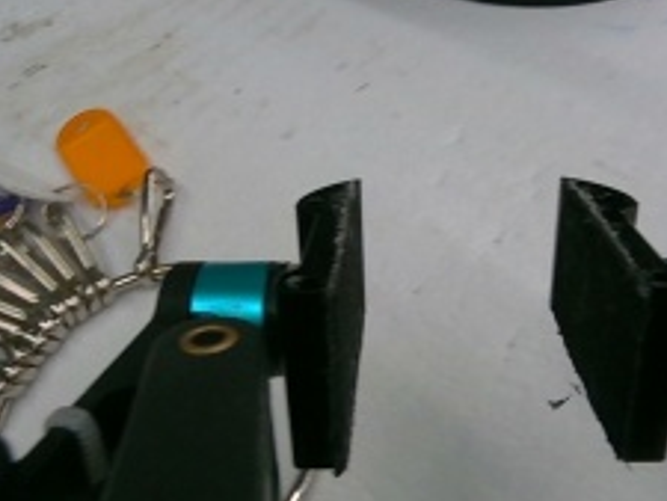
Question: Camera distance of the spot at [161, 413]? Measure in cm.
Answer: 6.6

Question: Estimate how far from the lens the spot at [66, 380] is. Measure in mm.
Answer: 172

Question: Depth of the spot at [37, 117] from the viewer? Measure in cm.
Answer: 24.0

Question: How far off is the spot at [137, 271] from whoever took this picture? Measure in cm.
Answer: 18.6

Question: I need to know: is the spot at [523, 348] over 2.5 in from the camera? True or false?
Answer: True

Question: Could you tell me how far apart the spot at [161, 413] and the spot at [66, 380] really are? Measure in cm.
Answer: 11.8

